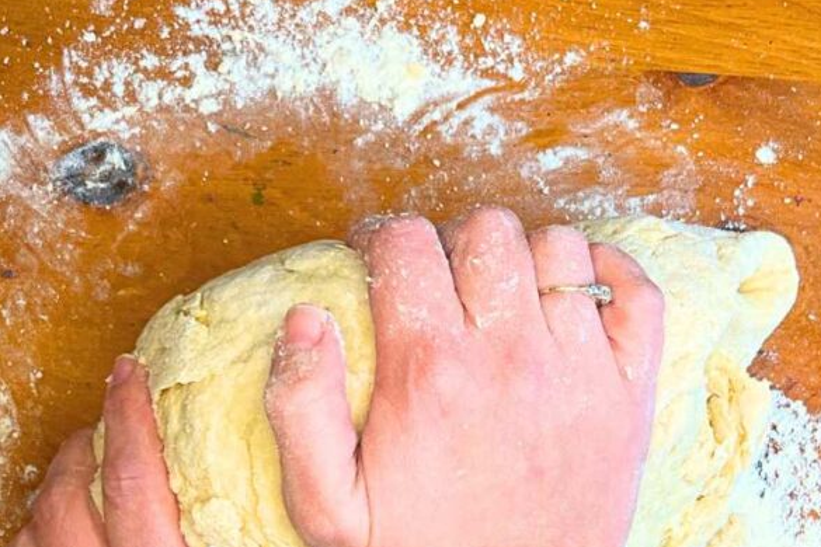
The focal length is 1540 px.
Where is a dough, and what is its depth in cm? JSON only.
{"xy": [246, 452], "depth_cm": 42.1}
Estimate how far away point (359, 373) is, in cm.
41.7
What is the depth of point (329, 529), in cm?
39.9
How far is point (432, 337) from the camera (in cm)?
40.9
